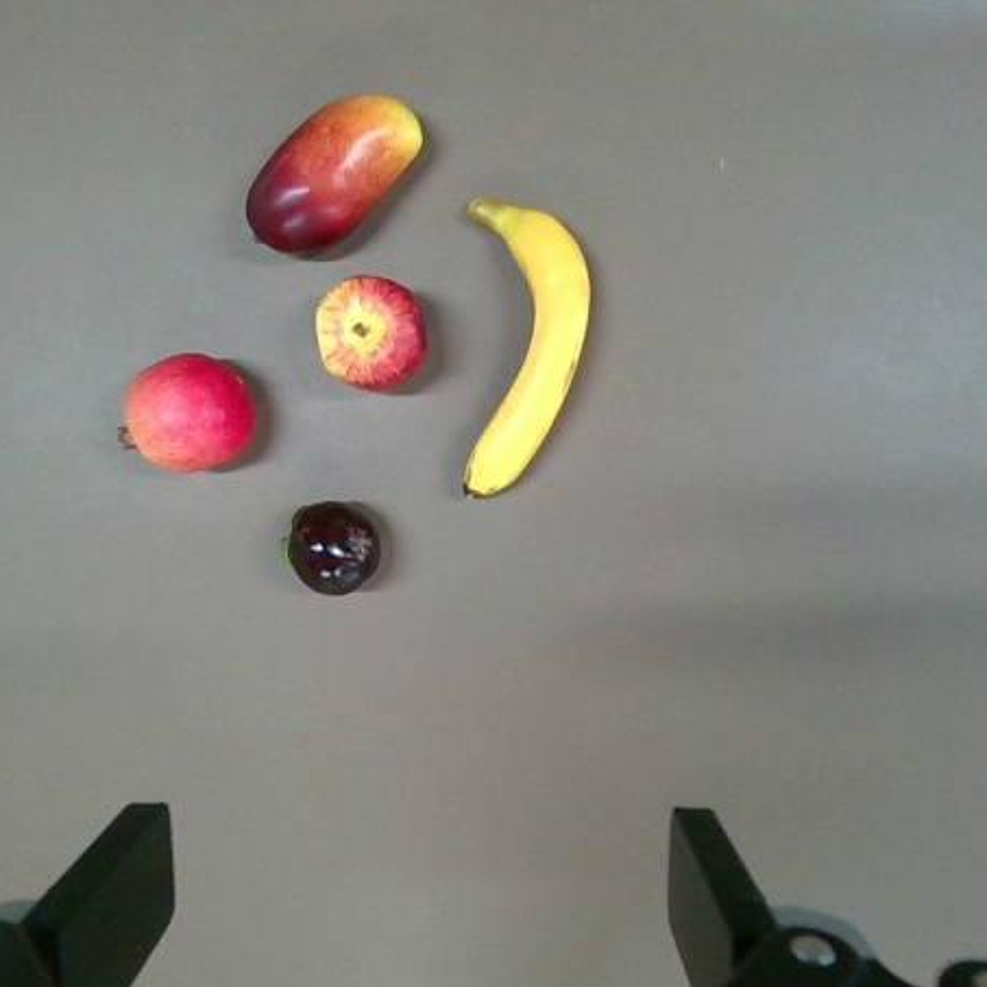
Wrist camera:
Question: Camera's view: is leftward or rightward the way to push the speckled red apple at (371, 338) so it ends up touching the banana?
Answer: rightward

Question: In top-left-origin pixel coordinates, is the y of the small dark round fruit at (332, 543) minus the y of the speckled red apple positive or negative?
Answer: positive

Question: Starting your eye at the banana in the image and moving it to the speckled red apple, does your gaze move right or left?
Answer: left

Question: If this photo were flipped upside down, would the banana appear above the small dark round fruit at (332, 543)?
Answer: no

